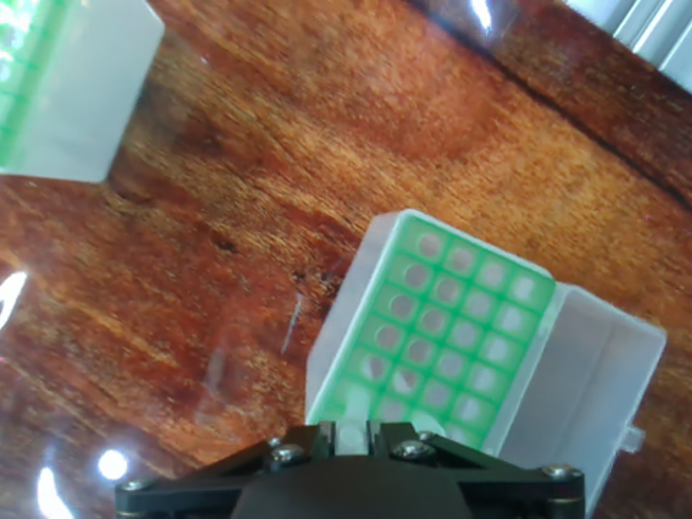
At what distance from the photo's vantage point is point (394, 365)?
31.9cm

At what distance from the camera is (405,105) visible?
1.482 feet

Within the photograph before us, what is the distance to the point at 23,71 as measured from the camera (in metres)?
0.32

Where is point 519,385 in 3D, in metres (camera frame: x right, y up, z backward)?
(0.088, -0.064, -0.327)

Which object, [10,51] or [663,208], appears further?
[663,208]

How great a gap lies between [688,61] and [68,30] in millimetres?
398

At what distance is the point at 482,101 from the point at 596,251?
133 mm

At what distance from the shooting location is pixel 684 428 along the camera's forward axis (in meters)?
0.46

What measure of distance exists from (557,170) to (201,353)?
0.28 m

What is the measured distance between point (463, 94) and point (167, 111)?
0.20 meters

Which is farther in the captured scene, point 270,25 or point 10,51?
point 270,25

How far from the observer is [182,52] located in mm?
450

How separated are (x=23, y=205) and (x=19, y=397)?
13.4 cm

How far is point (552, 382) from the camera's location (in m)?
0.45

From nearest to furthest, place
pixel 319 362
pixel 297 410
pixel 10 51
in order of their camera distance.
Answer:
pixel 10 51 < pixel 319 362 < pixel 297 410

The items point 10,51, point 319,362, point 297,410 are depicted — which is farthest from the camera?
point 297,410

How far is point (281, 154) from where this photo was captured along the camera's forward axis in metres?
0.46

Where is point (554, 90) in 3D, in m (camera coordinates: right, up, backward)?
(0.145, 0.118, -0.450)

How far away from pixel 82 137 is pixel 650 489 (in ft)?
1.48

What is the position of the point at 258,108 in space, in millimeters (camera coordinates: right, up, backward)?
(-60, 105, -453)

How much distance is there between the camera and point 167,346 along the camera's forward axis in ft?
1.52

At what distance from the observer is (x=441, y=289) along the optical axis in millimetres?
324
